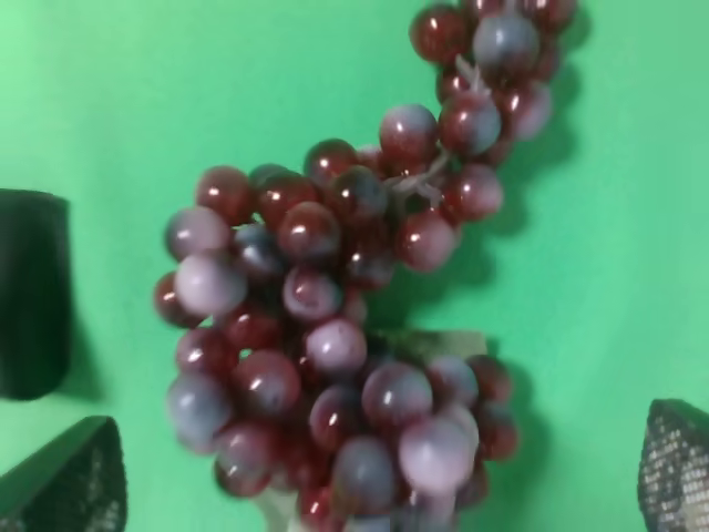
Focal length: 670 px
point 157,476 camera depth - 25.1 cm
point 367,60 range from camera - 23.4 cm
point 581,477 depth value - 24.4 cm
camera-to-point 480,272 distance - 24.0 cm
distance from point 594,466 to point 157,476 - 16.0 cm
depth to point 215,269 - 17.8 cm
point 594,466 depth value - 24.3 cm
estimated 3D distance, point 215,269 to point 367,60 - 10.2 cm
